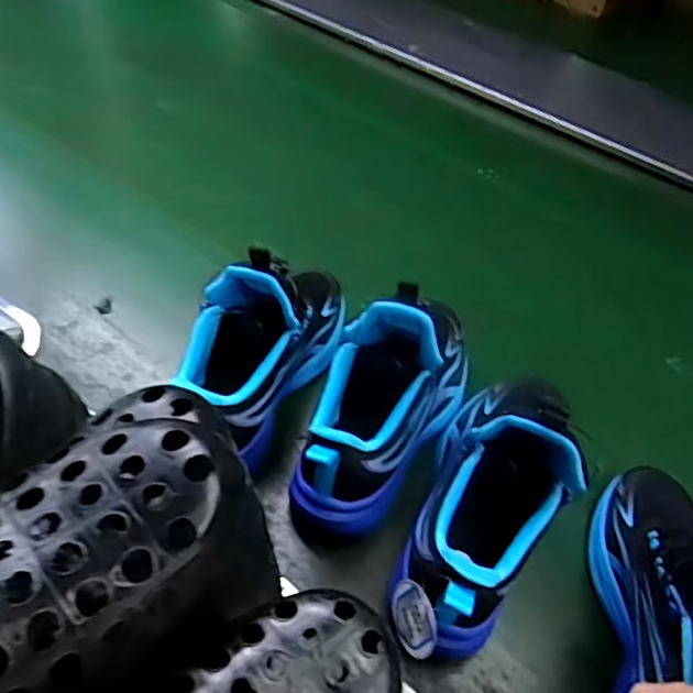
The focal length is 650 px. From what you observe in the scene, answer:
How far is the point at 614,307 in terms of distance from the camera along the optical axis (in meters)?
0.764

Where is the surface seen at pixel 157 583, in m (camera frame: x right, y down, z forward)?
(-0.061, 0.077, 0.212)

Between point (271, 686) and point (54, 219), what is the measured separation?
0.689 meters

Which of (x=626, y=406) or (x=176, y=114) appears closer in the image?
(x=626, y=406)

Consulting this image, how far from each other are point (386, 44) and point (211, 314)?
81.9 centimetres

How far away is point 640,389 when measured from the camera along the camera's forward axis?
0.673m

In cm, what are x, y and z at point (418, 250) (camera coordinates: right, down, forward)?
(8.9, -11.9, 80.8)

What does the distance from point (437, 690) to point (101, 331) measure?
445mm

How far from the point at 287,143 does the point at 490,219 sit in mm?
373

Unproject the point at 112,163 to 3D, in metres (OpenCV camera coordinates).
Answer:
(-0.322, -0.252, 0.896)

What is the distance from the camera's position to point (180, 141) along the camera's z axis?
3.269 ft

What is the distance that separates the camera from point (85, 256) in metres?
0.731

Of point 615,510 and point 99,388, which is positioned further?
point 99,388

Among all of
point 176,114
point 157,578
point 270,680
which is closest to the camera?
point 157,578

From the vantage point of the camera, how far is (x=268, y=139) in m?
1.045

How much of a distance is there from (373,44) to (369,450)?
91.8 cm

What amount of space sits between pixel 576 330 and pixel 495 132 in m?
0.436

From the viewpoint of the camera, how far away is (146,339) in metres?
0.649

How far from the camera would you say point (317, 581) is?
0.493 metres

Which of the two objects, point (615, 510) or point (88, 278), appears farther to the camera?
point (88, 278)

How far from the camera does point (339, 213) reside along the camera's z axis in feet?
2.752

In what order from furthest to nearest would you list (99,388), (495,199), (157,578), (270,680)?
1. (495,199)
2. (99,388)
3. (270,680)
4. (157,578)

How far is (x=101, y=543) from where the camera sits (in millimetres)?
210
